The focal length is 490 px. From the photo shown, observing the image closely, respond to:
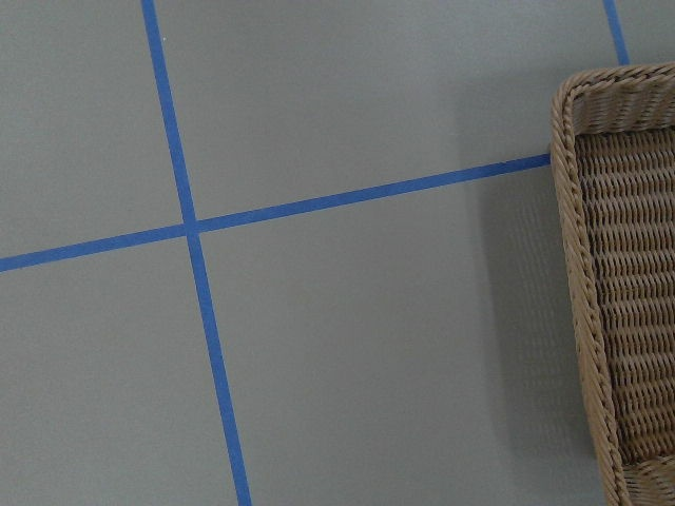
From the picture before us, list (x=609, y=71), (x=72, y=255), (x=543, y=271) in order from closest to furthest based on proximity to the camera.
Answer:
1. (x=609, y=71)
2. (x=72, y=255)
3. (x=543, y=271)

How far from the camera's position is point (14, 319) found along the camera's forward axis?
38.4cm

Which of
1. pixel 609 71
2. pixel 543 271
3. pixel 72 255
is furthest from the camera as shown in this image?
pixel 543 271

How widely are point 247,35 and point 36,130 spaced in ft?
0.619

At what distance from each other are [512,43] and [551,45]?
3.6 cm

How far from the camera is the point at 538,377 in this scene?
410 millimetres

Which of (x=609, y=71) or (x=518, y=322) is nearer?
(x=609, y=71)

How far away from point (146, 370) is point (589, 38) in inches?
18.71

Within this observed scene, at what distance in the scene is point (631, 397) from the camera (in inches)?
15.76

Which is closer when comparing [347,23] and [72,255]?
[72,255]

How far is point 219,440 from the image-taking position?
38.9 cm

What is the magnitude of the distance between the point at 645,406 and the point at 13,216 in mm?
535

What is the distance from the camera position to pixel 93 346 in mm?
387

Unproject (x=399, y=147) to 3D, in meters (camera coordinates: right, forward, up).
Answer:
(0.052, 0.416, 0.092)

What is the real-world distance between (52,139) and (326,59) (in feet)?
0.769

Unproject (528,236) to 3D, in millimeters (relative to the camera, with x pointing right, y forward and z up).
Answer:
(163, 418, 16)

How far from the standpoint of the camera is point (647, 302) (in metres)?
0.406

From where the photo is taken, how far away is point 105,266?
39.2 cm

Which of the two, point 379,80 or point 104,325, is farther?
point 379,80

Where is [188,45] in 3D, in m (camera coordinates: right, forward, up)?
(-0.125, 0.409, 0.175)

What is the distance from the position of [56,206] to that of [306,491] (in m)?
0.304

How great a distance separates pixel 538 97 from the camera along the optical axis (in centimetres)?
42.8

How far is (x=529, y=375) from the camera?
1.343ft
